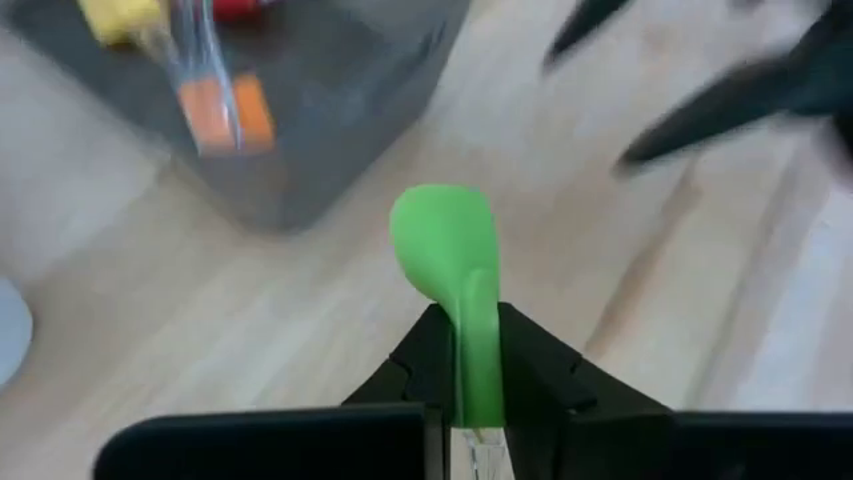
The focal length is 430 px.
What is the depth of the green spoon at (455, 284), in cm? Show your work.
Physical span ≈ 5.5 cm
Edges: (432, 185), (488, 427)
Apparent span = √((488 - 432)² + (427 - 185)²) = 248 px
Distance from the camera = focal length · physical span / apparent span = 430 · 5.5 / 248 = 9.5 cm
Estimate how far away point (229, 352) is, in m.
0.161
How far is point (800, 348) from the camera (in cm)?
19.6
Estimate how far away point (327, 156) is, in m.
0.194
